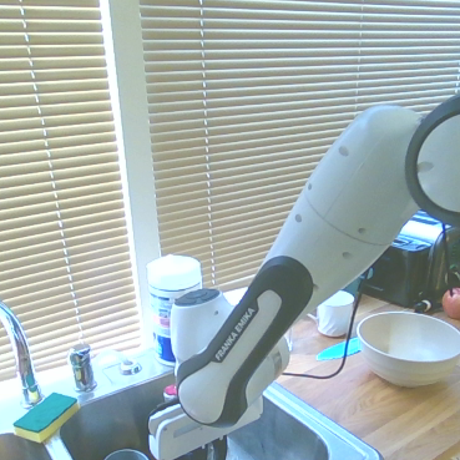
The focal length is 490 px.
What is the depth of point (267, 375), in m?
0.650
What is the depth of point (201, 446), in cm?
80.6
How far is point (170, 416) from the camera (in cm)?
75.5
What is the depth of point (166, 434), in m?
0.749
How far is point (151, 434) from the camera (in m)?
0.757
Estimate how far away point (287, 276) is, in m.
0.513
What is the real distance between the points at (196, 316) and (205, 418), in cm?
14.8
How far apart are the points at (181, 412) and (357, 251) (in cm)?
39.2
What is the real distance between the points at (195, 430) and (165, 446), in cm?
5.5
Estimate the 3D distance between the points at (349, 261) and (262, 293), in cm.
9.6
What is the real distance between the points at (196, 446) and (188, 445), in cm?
1.6
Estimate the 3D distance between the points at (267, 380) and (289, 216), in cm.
22.9
